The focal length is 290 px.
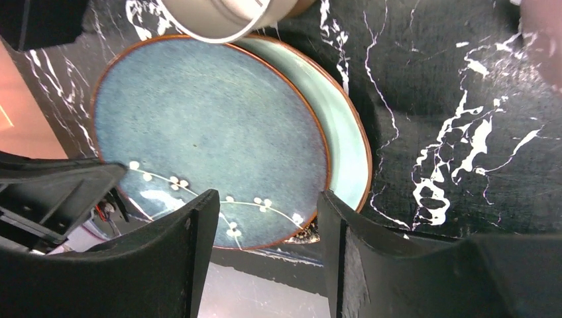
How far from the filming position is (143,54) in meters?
0.20

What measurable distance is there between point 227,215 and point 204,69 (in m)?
0.15

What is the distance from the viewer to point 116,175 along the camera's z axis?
26.8 cm

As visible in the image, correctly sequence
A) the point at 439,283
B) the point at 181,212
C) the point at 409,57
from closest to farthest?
the point at 439,283, the point at 181,212, the point at 409,57

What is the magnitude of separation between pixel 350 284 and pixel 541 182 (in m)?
0.18

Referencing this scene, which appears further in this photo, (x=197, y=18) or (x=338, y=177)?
(x=338, y=177)

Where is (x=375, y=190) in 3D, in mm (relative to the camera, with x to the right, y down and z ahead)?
(79, 24, 242)

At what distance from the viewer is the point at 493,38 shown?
0.16 m

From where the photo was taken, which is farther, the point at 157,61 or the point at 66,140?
the point at 66,140

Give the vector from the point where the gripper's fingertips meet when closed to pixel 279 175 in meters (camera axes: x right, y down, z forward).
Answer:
(0.006, -0.006, 0.093)

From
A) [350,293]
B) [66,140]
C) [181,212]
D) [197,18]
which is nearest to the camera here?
[350,293]

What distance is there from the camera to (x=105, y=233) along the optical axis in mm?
584

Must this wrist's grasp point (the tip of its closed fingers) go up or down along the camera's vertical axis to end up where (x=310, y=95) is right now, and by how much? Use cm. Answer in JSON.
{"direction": "up", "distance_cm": 6.5}

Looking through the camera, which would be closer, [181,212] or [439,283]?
[439,283]

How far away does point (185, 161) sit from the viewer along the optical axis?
27.0 centimetres

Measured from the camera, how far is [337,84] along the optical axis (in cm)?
19.0

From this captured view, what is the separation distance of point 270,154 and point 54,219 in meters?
0.20

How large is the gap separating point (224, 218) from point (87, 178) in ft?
0.42

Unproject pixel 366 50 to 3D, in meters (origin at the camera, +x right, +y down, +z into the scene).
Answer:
(0.057, -0.075, 0.192)

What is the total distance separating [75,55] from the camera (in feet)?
1.10

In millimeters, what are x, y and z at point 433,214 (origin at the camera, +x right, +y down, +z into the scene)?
(121, 42, 228)

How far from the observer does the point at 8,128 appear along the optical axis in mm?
412

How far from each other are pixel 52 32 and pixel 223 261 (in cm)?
32.8

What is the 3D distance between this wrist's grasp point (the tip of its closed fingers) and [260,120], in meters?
0.09

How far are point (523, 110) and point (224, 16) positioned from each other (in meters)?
0.19

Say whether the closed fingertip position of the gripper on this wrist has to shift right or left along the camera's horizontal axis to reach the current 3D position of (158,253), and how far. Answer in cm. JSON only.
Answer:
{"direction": "left", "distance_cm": 2.5}

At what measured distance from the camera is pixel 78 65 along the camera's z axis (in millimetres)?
343
